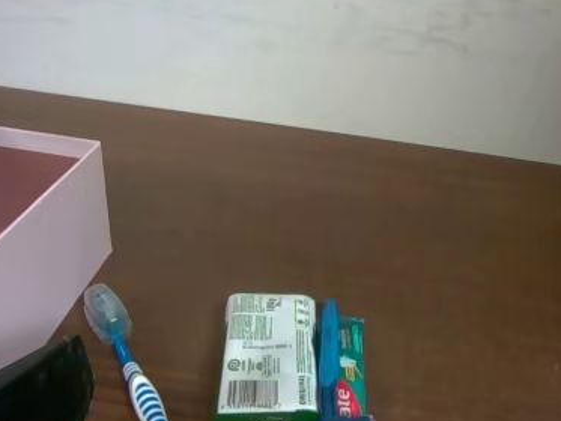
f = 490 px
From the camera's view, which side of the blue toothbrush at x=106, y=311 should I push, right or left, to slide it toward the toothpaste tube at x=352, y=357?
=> left
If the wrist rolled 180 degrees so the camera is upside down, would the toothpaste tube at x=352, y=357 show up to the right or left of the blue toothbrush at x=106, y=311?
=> left
